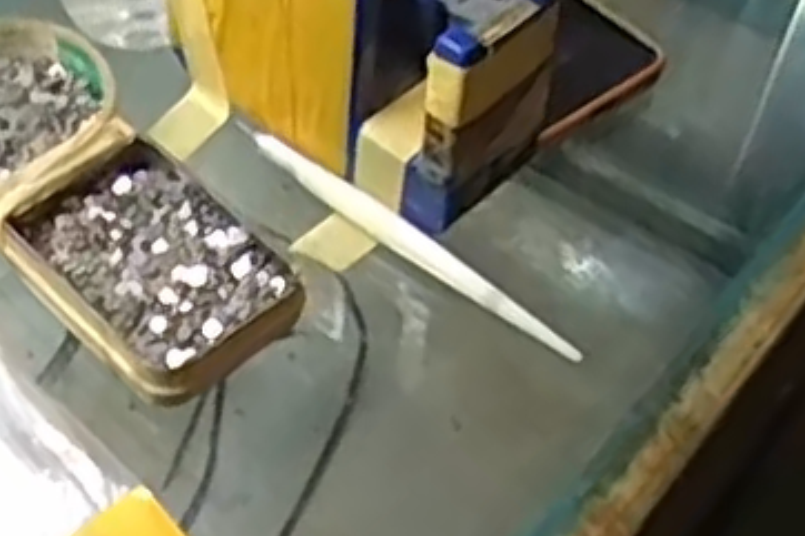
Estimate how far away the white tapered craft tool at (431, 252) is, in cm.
40.8
